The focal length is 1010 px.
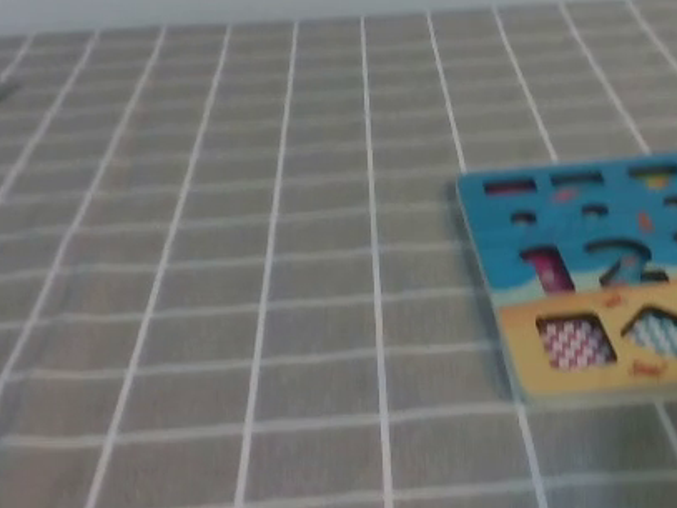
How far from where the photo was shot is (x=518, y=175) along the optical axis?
0.499 meters

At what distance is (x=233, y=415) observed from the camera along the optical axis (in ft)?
1.209

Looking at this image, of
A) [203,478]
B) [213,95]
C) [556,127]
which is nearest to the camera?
[203,478]

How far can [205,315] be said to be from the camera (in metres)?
0.429

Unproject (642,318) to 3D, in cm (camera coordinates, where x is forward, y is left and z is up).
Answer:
(38.3, -11.7, -2.5)

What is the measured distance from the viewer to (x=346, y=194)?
1.680 feet

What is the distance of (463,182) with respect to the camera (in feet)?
1.635

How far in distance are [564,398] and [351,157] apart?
0.771ft

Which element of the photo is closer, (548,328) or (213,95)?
(548,328)

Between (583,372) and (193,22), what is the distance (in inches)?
20.00

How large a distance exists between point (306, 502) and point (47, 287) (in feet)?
0.636

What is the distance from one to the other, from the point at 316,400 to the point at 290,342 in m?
0.040

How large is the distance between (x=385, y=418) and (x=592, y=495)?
0.079m

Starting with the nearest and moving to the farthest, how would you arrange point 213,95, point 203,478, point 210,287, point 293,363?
point 203,478 < point 293,363 < point 210,287 < point 213,95

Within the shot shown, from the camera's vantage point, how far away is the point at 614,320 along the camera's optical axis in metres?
0.382

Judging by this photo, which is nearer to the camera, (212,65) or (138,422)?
(138,422)

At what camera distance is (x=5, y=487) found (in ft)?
1.145

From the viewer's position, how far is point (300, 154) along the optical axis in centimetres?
56.0

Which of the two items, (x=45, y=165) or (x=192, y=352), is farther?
(x=45, y=165)

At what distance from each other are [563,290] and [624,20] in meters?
0.363

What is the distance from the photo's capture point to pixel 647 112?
1.847 ft

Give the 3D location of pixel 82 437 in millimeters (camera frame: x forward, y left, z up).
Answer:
(368, 91, -65)

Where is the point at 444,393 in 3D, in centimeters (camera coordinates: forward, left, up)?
(36.4, -3.9, -5.1)
